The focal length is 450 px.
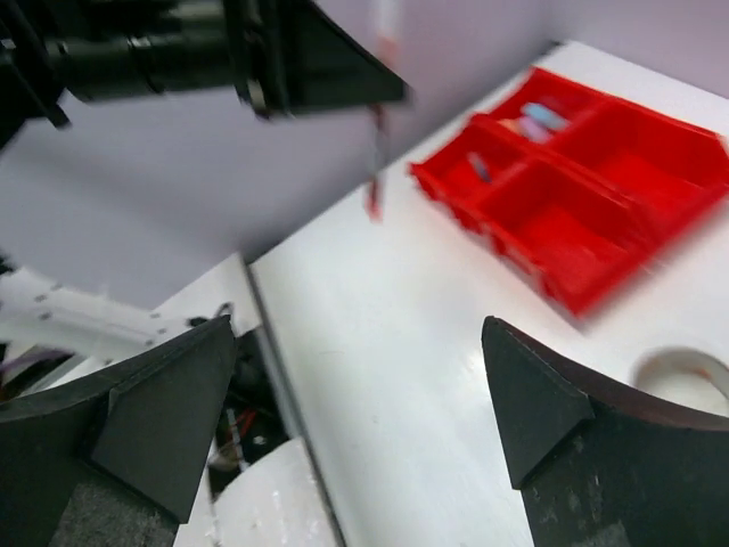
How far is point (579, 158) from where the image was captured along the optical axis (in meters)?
0.587

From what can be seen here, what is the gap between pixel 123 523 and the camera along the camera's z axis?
8.5 centimetres

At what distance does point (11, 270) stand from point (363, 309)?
406mm

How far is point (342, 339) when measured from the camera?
24.97 inches

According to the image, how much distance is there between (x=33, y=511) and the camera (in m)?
0.065

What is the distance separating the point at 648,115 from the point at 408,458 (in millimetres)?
493

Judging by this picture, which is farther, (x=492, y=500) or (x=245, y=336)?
(x=245, y=336)

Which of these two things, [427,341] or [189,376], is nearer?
[189,376]

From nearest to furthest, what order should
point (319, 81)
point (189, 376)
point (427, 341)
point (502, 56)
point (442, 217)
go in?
point (189, 376) < point (319, 81) < point (427, 341) < point (442, 217) < point (502, 56)

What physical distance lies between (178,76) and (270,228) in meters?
0.591

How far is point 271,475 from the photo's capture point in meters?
0.552

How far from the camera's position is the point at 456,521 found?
17.53 inches

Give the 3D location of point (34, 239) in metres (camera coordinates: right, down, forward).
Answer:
(-0.522, -0.047, 0.679)

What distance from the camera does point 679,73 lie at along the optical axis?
63.1cm

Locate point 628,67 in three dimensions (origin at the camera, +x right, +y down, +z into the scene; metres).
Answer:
(0.399, -0.318, 0.694)

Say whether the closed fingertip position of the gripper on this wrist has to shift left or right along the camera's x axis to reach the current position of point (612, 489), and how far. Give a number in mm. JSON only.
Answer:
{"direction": "right", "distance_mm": 42}

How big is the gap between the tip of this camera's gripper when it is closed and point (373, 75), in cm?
18.3

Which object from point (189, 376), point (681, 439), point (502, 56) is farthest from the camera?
point (502, 56)

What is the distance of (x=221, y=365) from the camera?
137mm

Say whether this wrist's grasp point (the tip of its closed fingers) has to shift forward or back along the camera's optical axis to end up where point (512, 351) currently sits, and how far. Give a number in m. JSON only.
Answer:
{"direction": "back", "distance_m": 0.032}

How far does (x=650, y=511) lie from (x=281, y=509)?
54.4 cm

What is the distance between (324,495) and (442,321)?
0.825ft

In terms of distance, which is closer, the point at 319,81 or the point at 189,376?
the point at 189,376

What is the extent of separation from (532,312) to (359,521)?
30.8cm

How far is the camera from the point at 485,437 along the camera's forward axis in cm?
47.9

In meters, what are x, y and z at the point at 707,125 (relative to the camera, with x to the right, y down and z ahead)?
(0.435, -0.189, 0.577)

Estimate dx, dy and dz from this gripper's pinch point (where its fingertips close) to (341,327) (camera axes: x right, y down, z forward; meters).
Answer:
(-0.042, 0.063, 0.497)
